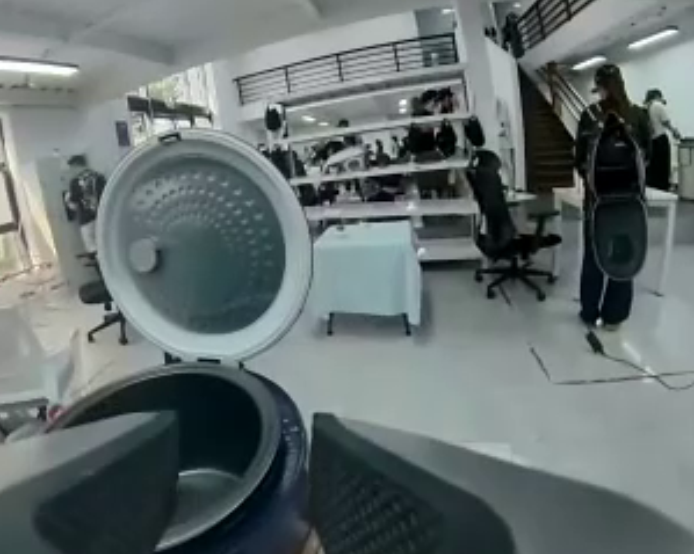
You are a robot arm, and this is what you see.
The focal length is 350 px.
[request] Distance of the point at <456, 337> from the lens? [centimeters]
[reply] The depth is 231.1 cm.
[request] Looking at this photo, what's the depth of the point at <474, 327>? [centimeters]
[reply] The depth is 239.5 cm.
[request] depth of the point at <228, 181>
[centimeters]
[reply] Somewhere near 33.7 cm.
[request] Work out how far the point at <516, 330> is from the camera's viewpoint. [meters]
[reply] Its depth is about 2.306 m.
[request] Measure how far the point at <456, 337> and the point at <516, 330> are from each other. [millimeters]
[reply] Roughly 406 mm.
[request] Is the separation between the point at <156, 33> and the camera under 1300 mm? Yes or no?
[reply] No
